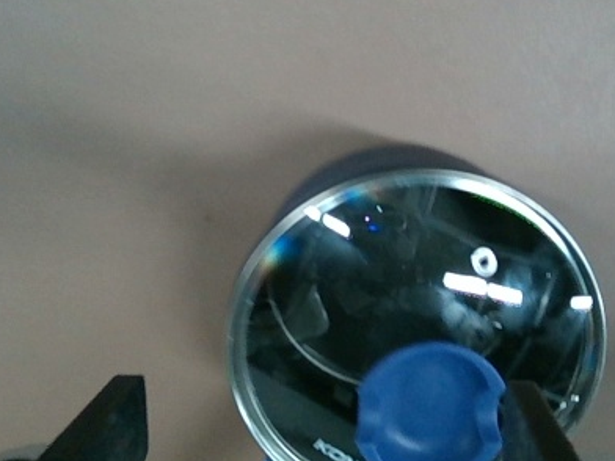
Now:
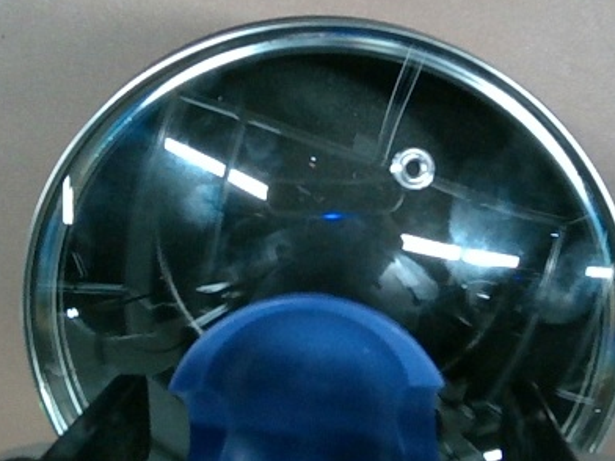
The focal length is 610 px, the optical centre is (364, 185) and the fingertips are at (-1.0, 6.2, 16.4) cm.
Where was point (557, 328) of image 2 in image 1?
[548, 346]
